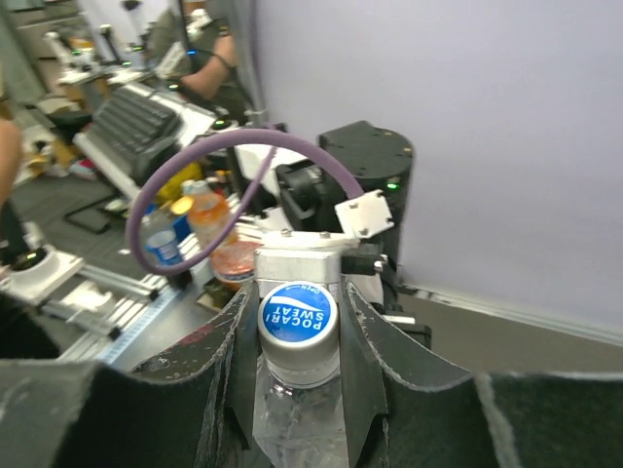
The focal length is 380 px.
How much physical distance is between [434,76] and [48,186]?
3619 millimetres

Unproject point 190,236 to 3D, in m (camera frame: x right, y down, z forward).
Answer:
(-0.338, -0.002, 1.066)

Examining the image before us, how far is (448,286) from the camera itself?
2.779 feet

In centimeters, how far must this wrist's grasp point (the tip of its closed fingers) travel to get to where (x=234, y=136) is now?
7.7

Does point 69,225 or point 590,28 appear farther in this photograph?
point 69,225

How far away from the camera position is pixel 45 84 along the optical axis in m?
3.67

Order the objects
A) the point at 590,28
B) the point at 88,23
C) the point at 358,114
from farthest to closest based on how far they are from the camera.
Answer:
1. the point at 88,23
2. the point at 358,114
3. the point at 590,28

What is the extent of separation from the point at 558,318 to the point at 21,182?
4.12m

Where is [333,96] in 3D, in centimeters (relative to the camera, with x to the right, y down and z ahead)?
(4.0, -25.8, 69.7)

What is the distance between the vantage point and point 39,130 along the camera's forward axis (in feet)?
11.02

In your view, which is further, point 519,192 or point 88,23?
point 88,23

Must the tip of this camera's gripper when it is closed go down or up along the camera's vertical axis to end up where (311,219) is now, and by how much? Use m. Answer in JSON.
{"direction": "up", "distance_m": 0.034}

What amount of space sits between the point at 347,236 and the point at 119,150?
69.9 cm

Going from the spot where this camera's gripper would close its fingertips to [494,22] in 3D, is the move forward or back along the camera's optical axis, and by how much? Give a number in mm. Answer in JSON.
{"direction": "forward", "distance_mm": 368}

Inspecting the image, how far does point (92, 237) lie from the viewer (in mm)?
2506

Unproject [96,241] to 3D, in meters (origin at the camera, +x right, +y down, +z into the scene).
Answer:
(-1.398, 0.027, 2.468)

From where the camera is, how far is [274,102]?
767 millimetres

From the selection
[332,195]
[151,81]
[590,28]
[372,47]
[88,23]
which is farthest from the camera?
[88,23]

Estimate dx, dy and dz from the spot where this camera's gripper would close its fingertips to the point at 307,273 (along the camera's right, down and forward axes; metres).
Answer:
(0.002, -0.004, 0.021)

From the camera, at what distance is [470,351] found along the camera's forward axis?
26.86 inches

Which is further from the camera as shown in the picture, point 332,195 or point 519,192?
point 519,192

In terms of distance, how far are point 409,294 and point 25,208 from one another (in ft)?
10.88

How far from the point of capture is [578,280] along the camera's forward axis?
2.268 feet

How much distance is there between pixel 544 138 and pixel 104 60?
3.13m

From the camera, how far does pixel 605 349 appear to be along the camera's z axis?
2.120 ft

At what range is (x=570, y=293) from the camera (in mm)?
715

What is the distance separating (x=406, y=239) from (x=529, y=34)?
0.43 metres
